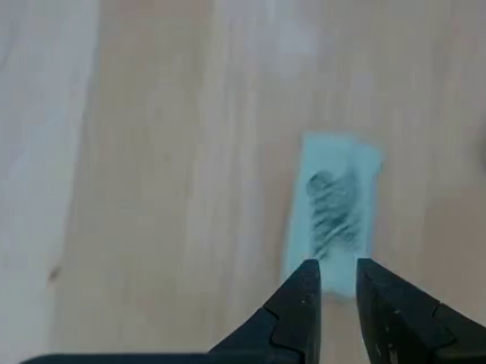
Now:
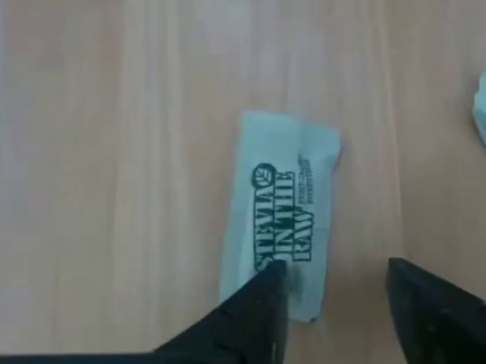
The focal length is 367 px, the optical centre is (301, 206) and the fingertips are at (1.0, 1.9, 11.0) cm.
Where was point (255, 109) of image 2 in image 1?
[315, 129]
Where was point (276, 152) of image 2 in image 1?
[332, 164]
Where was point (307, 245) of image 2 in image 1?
[351, 241]
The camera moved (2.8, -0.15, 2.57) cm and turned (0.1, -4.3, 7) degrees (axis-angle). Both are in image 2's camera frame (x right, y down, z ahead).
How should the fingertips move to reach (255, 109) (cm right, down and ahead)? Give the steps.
In image 1: (315, 129)
Lens distortion: small
Without the rotation = (315, 129) rotated by (-0.1, 4.3, -7) degrees = (333, 126)
Disparity in x = 333 - 255 = 78 px
Pixels from centre = 333 - 301 = 32 px
Depth = (focal length * move right - pixels from centre * move ahead) / disparity = (367 * 2.8 - 32 * 2.57) / 78 = (1027.6 - 82.24) / 78 = 945.36 / 78 = 12.1 cm
Right of the camera = (x - centre x) * depth / focal length = (255 - 301) * 12.1 / 367 = -1.5 cm
Down from the camera = (y - centre y) * depth / focal length = (109 - 206) * 12.1 / 367 = -3.2 cm
From the fingertips = (right, down, depth) - fingertips = (-1.5, -3.2, 12.1) - (1.0, 1.9, 11.0) = (-2.5, -5.1, 1.1) cm
Between the fingers? no
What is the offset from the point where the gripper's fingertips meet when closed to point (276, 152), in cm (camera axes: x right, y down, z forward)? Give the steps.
In image 1: (332, 164)
Lens distortion: small
Without the rotation = (332, 164) rotated by (-0.1, 4.3, -7) degrees = (355, 159)
Disparity in x = 355 - 276 = 79 px
Pixels from centre = 355 - 301 = 54 px
Depth = (focal length * move right - pixels from centre * move ahead) / disparity = (367 * 2.8 - 54 * 2.57) / 79 = (1027.6 - 138.78) / 79 = 888.82 / 79 = 11.3 cm
Right of the camera = (x - centre x) * depth / focal length = (276 - 301) * 11.3 / 367 = -0.8 cm
Down from the camera = (y - centre y) * depth / focal length = (152 - 206) * 11.3 / 367 = -1.7 cm
From the fingertips = (right, down, depth) - fingertips = (-0.8, -1.7, 11.3) - (1.0, 1.9, 11.0) = (-1.8, -3.6, 0.3) cm
Between the fingers? no
